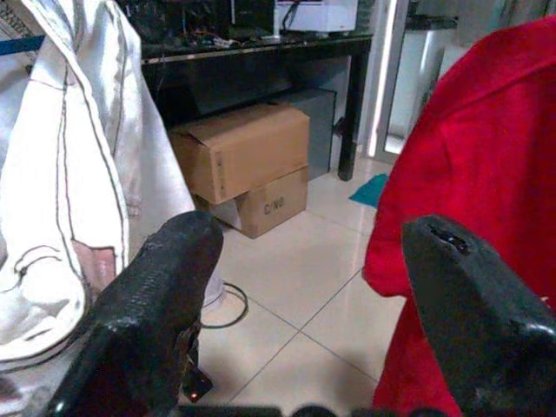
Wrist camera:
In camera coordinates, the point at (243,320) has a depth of 100 cm.
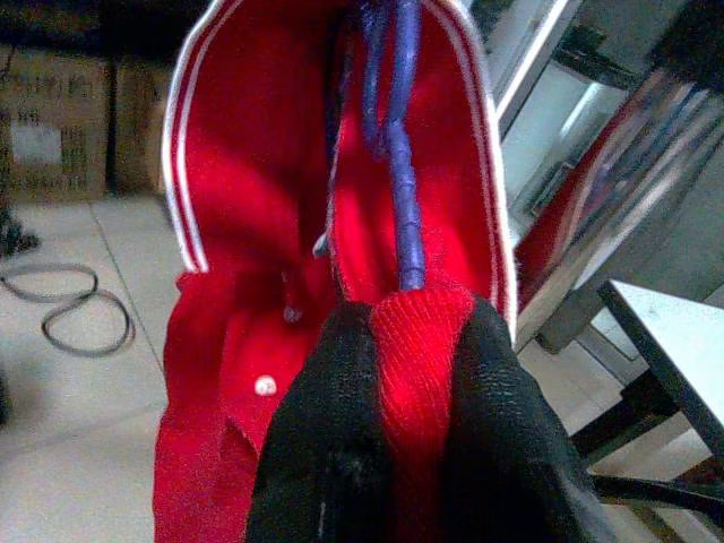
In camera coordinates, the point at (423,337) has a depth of 7 cm.
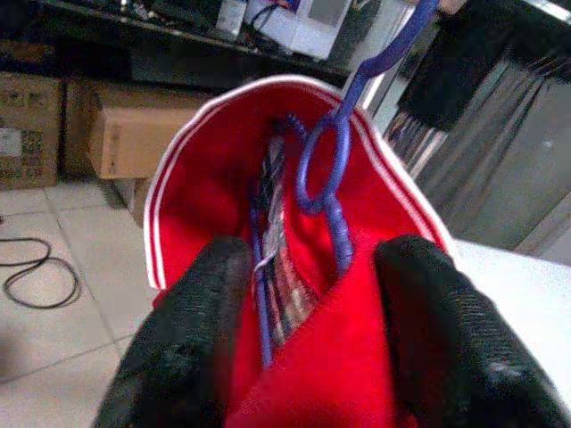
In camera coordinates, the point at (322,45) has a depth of 118 cm.
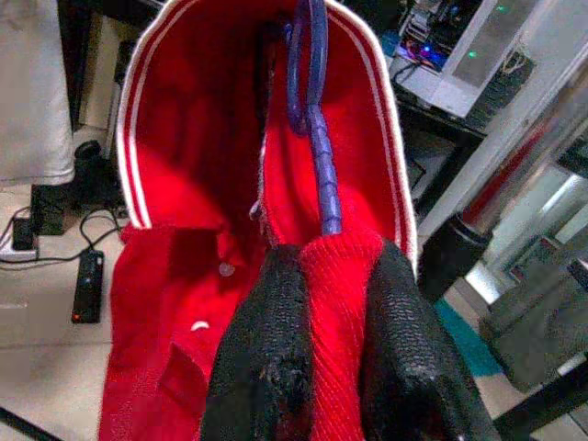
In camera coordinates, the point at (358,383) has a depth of 6 cm.
